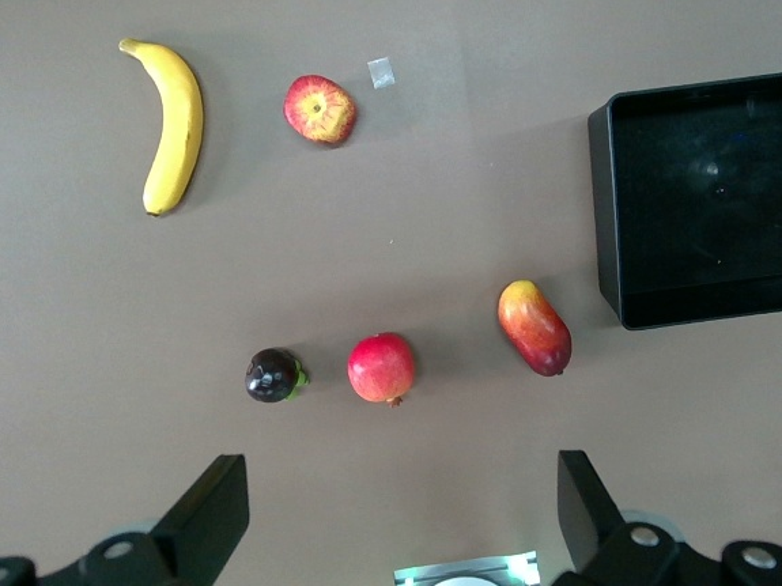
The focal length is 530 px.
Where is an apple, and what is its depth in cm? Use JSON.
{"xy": [323, 110], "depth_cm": 53.9}
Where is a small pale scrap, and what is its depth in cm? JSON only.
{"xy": [381, 71], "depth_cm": 59.0}
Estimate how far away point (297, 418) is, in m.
0.672
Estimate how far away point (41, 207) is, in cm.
61.4
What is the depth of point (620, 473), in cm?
69.5
